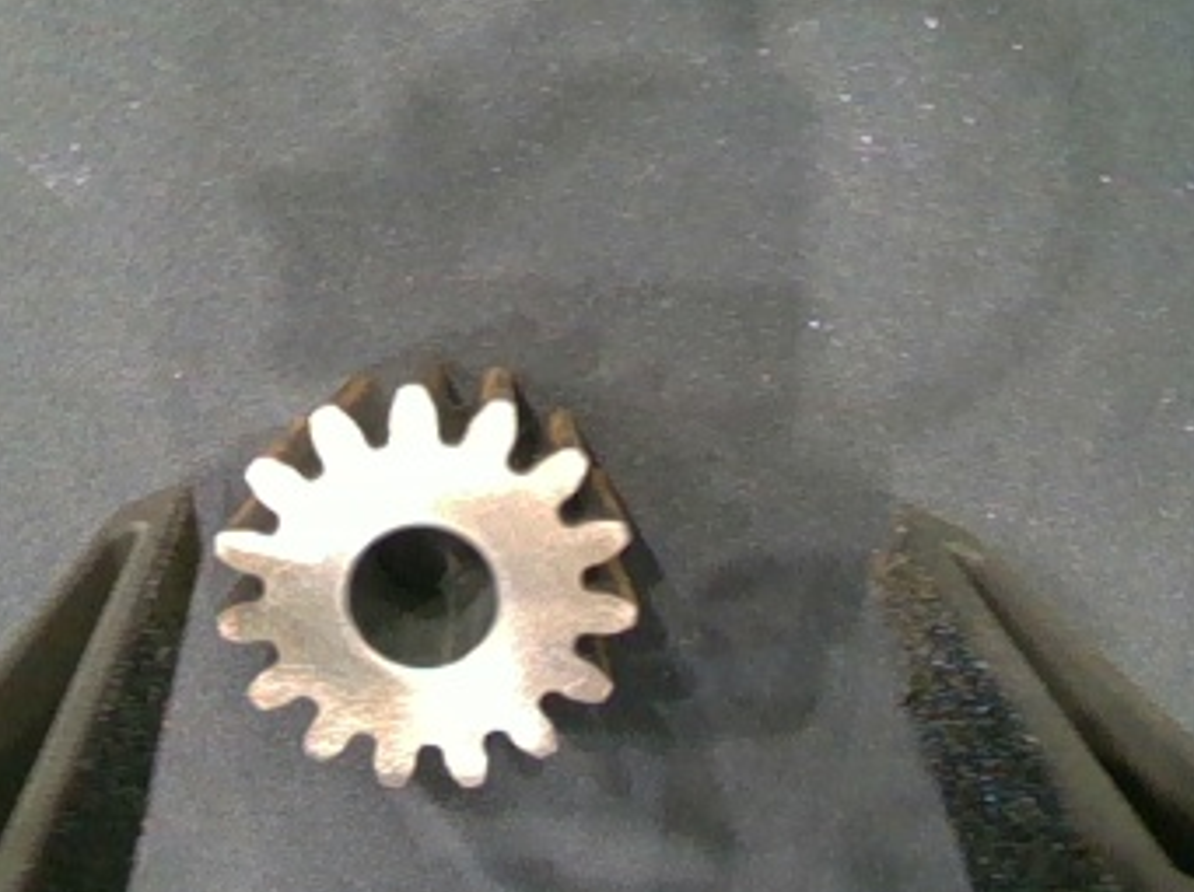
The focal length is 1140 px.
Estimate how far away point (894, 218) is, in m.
0.125
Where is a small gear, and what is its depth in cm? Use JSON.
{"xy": [446, 589], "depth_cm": 12.8}
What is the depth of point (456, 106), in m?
0.123
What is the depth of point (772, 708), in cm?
14.3
